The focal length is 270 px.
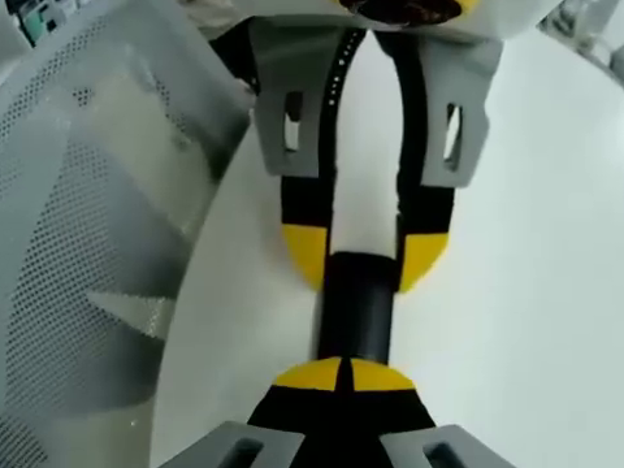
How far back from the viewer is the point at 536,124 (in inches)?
7.86

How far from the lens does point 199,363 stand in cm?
14.6

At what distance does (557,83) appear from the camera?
9.12 inches

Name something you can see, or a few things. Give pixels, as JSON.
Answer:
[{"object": "pale mesh-backed chair", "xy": [53, 281]}]

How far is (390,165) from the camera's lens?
186mm

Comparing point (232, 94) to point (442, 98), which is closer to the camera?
point (442, 98)

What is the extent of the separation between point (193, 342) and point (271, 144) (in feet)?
0.41

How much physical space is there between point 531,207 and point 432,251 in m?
0.12

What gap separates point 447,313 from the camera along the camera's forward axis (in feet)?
0.48

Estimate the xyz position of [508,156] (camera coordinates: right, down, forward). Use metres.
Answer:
(0.167, -0.066, 0.185)

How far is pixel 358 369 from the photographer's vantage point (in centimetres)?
9.1

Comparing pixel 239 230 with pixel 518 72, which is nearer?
pixel 239 230

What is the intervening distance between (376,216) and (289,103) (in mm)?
98

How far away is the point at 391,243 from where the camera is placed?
0.17 meters

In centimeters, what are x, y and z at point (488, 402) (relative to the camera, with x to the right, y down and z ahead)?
(10.6, 10.8, 12.2)

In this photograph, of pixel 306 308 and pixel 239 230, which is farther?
pixel 239 230

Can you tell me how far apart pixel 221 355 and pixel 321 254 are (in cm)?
8.8

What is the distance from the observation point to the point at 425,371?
5.34 inches
